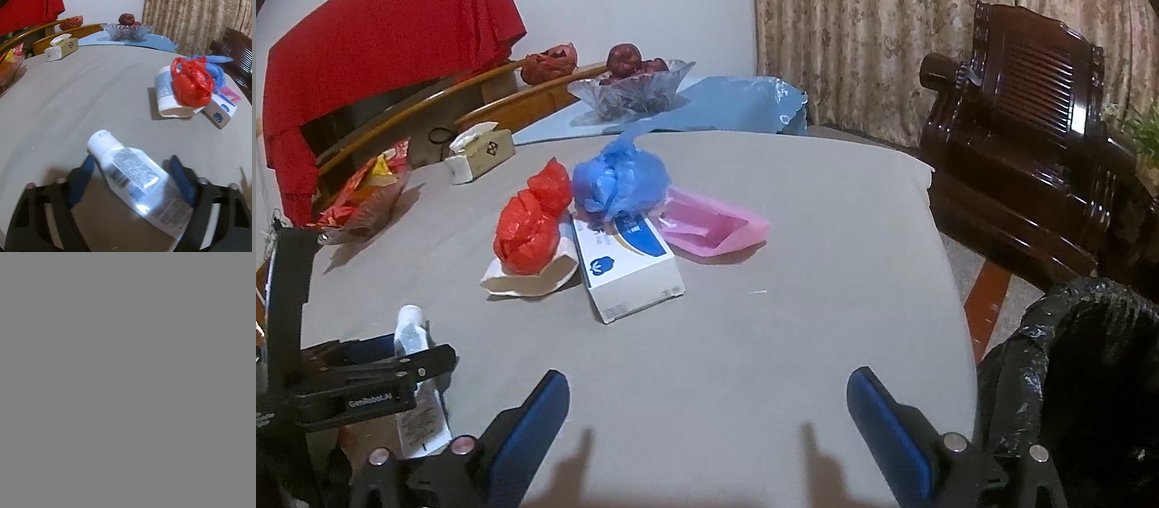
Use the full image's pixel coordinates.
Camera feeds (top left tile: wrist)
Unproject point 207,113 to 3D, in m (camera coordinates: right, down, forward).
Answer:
(0.136, -0.022, 0.167)

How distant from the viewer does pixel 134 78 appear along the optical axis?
0.737 ft

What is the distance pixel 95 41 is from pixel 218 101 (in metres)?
0.58

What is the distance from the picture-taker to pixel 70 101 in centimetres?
17.9

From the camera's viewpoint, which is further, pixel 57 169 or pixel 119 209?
pixel 57 169

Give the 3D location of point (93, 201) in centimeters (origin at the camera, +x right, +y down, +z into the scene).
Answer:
(-3.1, 7.0, 9.3)

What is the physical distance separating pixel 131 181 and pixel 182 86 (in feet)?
0.41

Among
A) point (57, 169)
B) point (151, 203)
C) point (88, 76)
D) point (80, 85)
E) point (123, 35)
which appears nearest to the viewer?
point (151, 203)

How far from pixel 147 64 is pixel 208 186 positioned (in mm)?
297

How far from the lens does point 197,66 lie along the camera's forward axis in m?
0.13

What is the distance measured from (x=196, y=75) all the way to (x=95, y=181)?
0.17 metres

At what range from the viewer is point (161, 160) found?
0.12m

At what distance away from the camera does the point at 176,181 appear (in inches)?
3.51

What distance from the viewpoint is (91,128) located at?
14.6 centimetres

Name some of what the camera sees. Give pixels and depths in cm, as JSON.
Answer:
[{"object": "white plastic bottle", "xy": [131, 174], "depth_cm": 9.6}, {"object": "grey table", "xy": [54, 108], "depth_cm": 16.8}]

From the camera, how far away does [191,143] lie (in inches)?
5.32

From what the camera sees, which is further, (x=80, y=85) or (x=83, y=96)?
(x=80, y=85)

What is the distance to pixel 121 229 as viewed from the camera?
7.7 centimetres
